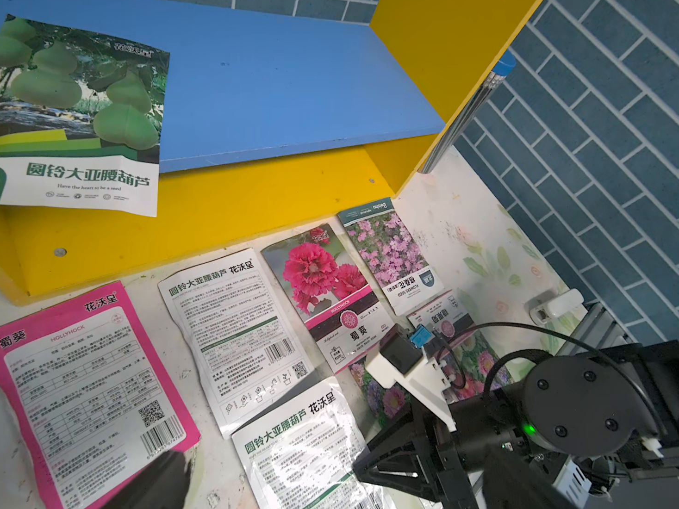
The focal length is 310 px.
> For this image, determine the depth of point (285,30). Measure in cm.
40.1 centimeters.
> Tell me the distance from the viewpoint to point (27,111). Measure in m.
0.214 meters.
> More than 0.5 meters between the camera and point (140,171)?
No.
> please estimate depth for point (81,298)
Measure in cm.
29.7 centimeters.
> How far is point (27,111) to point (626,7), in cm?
77.8 centimeters.
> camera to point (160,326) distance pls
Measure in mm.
312 millimeters.
